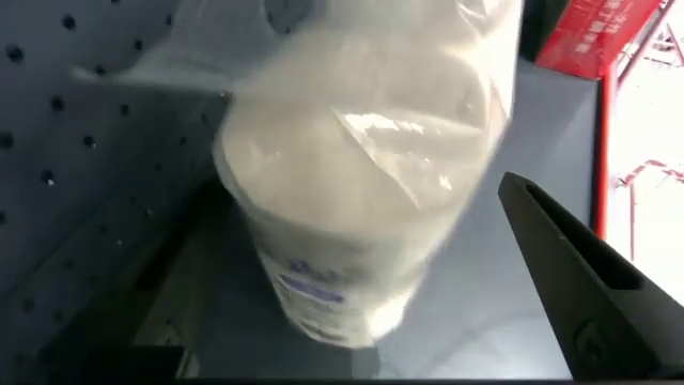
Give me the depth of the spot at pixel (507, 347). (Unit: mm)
about 213 millimetres
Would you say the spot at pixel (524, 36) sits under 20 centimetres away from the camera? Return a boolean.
false
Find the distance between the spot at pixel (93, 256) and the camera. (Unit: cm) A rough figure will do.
about 21 centimetres
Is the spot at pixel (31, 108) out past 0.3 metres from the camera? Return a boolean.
false
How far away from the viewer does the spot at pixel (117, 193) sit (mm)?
about 216 millimetres
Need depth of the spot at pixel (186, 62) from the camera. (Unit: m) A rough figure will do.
about 0.24 metres
